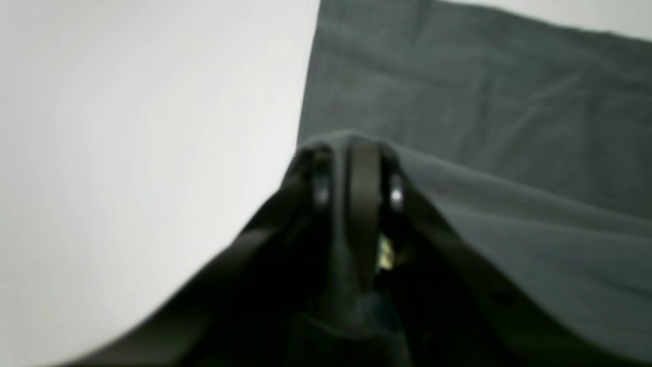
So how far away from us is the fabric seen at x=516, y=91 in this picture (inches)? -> Estimated at 10.0 in.
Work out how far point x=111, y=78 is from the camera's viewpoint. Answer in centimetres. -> That's 21.6 cm.
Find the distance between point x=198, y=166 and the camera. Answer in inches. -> About 8.0 in.
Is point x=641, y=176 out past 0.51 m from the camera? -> No
